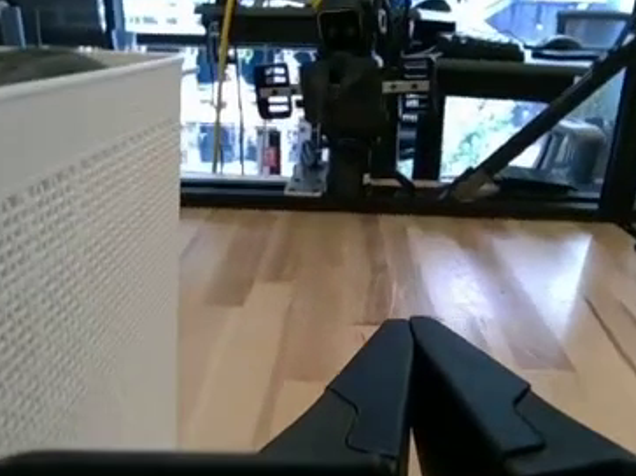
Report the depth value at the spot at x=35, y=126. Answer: About 153 mm.
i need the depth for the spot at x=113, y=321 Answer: It's roughly 216 mm from the lens.
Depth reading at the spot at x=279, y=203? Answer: About 780 mm.
